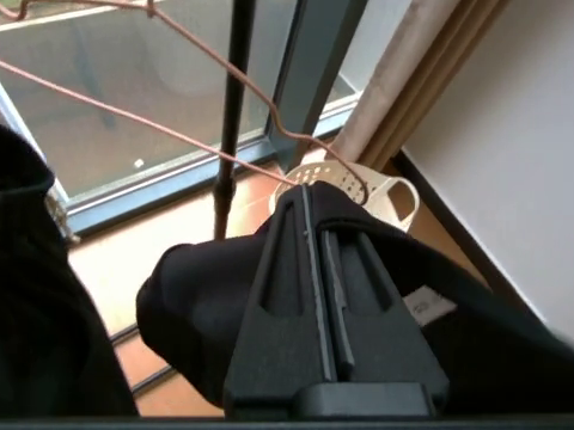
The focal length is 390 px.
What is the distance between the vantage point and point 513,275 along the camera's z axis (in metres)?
1.418

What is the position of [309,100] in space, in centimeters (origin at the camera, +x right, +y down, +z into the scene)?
(6.9, -35.4, 121.2)

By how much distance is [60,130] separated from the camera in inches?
40.17

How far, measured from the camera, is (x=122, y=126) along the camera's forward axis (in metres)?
1.127

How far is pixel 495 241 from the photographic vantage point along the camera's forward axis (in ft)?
4.708

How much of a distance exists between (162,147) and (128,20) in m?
0.500

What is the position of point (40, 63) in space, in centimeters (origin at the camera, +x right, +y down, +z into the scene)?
(-53.5, -32.8, 83.4)

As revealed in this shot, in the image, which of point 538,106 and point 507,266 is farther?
point 507,266

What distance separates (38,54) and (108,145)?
1.202ft

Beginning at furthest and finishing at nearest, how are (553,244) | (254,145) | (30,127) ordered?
(254,145) → (553,244) → (30,127)

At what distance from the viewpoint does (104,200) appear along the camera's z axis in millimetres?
1316

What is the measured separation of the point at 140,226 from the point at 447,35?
3.617 ft

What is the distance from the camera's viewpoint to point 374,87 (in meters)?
1.187

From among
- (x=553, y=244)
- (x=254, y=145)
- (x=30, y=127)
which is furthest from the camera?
(x=254, y=145)

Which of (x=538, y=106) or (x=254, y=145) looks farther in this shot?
(x=254, y=145)

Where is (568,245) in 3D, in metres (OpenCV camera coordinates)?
(0.868, 0.094, 1.199)

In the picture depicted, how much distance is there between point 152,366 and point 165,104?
30.50 inches

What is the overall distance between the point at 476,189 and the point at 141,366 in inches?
50.10

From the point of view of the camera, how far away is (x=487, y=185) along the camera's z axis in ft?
4.514

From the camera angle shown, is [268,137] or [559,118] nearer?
[559,118]

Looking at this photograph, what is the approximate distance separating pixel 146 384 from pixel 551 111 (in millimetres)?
1390

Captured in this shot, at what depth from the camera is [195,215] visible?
141.8cm

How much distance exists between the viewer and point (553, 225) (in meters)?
1.221
